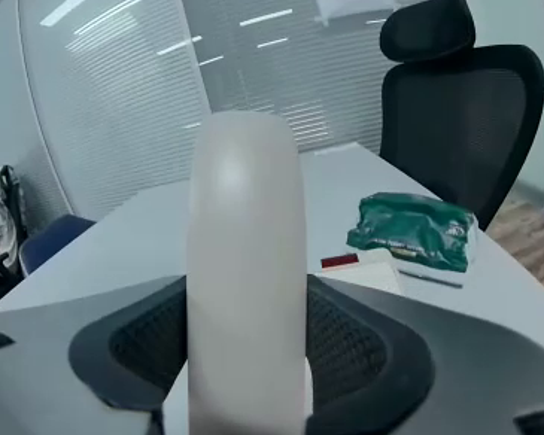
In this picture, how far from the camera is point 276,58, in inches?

27.7 in

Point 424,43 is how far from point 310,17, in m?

0.486 m

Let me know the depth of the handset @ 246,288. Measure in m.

0.078 m

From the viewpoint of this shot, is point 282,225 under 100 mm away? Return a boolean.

true

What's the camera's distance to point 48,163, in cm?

97.7 cm

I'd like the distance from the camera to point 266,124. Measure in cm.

9.1 cm

